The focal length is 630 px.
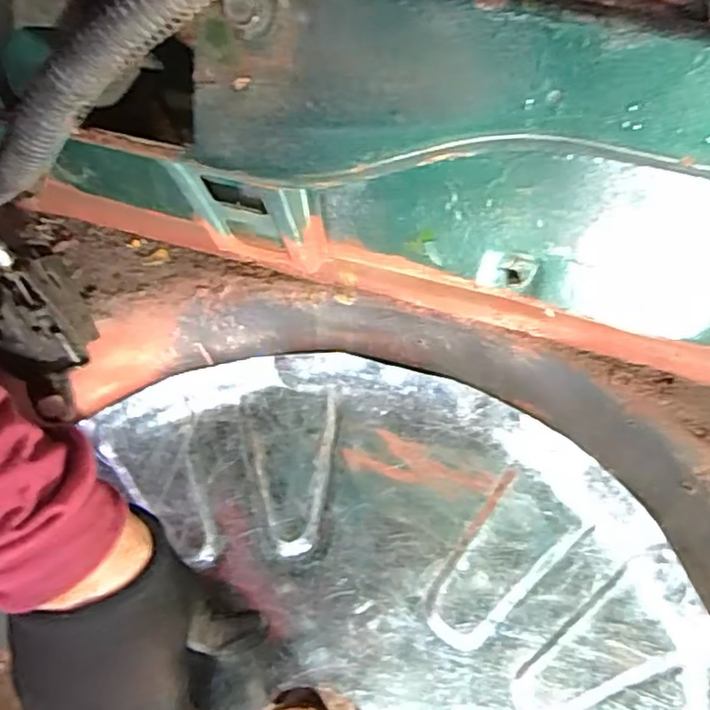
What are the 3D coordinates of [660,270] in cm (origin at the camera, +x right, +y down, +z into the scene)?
(14.6, -4.0, 29.5)

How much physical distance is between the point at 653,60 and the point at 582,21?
0.83 inches

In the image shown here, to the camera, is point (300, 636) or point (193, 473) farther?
point (193, 473)

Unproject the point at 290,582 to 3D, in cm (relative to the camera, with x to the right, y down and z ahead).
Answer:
(-4.2, 15.3, 42.3)

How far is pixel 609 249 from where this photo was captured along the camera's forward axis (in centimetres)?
29.9

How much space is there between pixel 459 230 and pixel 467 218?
0.010 metres

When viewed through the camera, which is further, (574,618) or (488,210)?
(574,618)

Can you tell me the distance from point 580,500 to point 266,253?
0.888 ft

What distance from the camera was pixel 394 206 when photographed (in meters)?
0.325

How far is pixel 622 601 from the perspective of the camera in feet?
1.344

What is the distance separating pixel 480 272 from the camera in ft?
1.134

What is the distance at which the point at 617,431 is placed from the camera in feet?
1.321

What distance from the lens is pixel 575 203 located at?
0.283 m

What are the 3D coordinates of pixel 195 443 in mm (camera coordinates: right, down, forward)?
(-117, 67, 481)

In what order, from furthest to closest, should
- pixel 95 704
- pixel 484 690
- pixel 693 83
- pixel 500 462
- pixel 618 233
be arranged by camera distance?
pixel 500 462 → pixel 484 690 → pixel 95 704 → pixel 618 233 → pixel 693 83

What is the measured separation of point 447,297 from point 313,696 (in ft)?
0.869

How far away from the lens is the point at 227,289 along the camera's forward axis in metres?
0.434

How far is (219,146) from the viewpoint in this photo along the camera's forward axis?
0.664 feet

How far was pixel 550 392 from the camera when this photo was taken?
16.90 inches

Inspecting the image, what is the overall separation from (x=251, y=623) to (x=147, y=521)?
0.101 m

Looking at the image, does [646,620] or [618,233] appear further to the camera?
[646,620]

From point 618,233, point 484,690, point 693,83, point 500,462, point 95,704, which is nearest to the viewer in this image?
point 693,83

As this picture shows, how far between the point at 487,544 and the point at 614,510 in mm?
92
